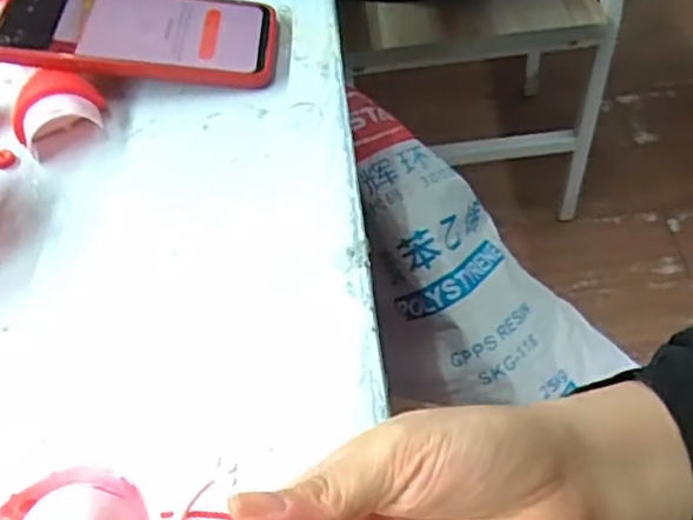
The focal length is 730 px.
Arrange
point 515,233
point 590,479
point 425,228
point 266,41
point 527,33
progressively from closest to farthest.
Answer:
point 590,479 → point 266,41 → point 425,228 → point 527,33 → point 515,233

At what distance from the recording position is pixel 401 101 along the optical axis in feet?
4.642

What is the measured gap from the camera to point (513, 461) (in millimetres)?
234

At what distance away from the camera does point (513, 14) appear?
956 mm

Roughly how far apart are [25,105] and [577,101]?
123.3 cm

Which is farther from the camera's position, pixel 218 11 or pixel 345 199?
pixel 218 11

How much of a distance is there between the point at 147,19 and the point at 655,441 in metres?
0.385

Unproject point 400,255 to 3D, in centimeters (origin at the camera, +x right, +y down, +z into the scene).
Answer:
(6.1, -0.5, 82.2)

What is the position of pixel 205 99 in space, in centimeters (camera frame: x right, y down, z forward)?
(-8.6, -9.8, 45.1)

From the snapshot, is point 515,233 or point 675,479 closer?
point 675,479

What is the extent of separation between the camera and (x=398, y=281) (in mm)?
868

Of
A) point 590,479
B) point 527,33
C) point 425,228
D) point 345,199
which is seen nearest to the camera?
point 590,479

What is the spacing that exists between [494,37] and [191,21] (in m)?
0.560

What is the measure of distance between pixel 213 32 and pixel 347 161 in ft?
0.433

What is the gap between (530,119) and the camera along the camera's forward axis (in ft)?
4.967

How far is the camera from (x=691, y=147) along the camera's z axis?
1.289 metres

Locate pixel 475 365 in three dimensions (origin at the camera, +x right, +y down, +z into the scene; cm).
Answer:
(14.7, 11.9, 82.4)

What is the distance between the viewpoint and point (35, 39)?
0.441 meters

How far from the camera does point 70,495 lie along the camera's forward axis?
0.731 ft

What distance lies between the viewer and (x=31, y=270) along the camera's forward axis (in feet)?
1.271

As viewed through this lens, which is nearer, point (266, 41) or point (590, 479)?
point (590, 479)

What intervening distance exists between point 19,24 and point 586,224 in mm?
996

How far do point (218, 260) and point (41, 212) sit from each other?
0.103 m
